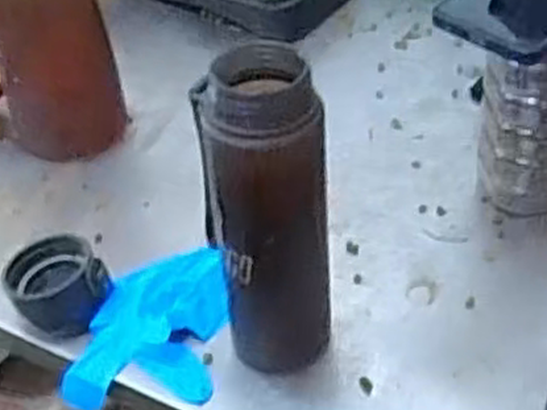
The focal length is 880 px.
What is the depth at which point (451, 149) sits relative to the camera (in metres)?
0.68

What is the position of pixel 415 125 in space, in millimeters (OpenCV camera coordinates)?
(116, -65, 712)

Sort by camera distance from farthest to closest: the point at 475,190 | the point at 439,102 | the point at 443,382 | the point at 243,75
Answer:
the point at 439,102
the point at 475,190
the point at 443,382
the point at 243,75

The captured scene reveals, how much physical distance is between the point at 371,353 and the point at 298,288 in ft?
0.26

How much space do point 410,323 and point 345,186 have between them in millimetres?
140

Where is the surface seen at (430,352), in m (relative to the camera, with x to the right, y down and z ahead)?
(0.098, 0.092, 0.543)

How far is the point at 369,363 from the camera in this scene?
0.54 m

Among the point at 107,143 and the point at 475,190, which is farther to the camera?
the point at 107,143

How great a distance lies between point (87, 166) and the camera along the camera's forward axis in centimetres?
70.8

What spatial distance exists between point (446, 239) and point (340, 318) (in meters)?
0.10

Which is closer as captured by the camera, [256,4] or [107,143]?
[107,143]

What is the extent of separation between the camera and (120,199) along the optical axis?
67.0cm

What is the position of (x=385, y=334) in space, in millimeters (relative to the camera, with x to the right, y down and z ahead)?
(71, 82, 557)

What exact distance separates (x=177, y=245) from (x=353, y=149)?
16.1cm

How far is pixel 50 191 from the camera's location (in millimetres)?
686

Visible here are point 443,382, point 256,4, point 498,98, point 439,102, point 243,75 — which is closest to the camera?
point 243,75

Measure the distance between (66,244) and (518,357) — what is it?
11.76 inches

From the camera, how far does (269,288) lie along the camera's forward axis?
1.613 feet

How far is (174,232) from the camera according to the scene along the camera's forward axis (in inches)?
25.60

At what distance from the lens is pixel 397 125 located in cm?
71.5

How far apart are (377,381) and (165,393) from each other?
0.420ft

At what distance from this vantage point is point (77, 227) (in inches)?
25.45
